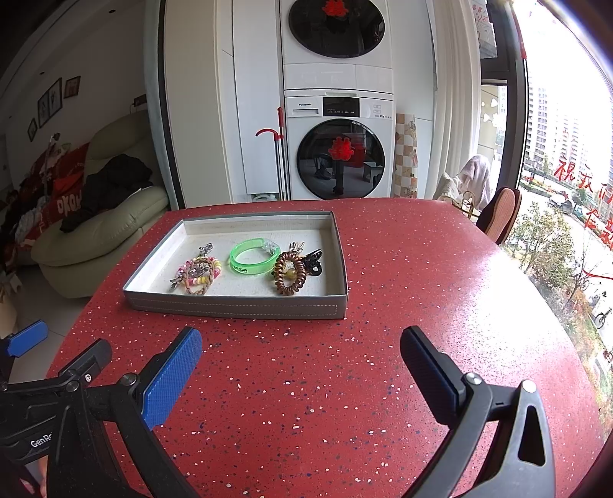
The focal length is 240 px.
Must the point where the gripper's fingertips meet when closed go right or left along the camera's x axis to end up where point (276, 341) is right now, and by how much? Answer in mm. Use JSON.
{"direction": "left", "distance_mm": 26}

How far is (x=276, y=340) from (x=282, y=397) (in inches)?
2.49

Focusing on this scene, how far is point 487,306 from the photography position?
0.236m

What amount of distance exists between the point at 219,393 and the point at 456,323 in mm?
264

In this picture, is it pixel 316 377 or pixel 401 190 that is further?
pixel 401 190

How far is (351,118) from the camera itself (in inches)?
41.26

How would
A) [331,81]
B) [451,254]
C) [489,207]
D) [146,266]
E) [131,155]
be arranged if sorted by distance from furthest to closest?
1. [131,155]
2. [331,81]
3. [489,207]
4. [451,254]
5. [146,266]

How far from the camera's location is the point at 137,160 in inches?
41.26

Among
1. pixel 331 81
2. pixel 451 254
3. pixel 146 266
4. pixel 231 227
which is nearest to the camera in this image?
pixel 146 266

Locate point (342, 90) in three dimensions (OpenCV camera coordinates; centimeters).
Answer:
(21.6, -87.1, 95.4)

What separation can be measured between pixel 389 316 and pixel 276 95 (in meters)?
1.218

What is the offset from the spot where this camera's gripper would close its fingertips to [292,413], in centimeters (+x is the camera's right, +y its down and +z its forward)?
(-0.7, 9.0, 3.8)

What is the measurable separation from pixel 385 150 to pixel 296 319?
121.9cm

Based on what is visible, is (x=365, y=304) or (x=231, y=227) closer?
(x=365, y=304)

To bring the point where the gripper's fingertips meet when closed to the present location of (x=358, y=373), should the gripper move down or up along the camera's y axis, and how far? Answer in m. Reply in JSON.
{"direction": "down", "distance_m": 0.066}

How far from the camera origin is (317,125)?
1079mm

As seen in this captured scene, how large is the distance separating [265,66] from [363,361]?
1332mm

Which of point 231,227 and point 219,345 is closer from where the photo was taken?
point 219,345

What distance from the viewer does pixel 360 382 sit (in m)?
0.187

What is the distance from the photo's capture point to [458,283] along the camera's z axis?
279mm

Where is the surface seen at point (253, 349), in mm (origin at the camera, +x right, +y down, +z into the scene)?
(-47, 89, 222)

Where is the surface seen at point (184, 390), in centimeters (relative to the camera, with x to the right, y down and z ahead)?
(-11.0, 12.3, 18.0)

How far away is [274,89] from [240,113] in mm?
225

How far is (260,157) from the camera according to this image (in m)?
1.221

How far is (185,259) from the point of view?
1.171ft

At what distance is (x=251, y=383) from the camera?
19.1 cm

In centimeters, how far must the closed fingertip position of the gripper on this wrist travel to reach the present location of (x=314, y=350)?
10.4
